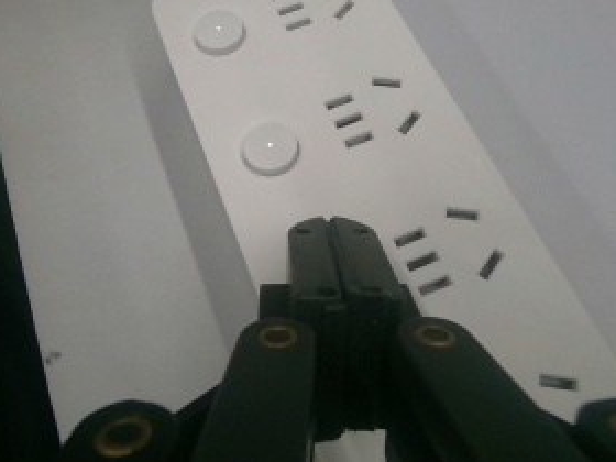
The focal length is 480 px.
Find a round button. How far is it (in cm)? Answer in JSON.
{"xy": [269, 148], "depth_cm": 12.4}
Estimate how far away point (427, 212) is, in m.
0.117
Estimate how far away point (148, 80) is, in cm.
17.6
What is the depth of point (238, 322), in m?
0.141
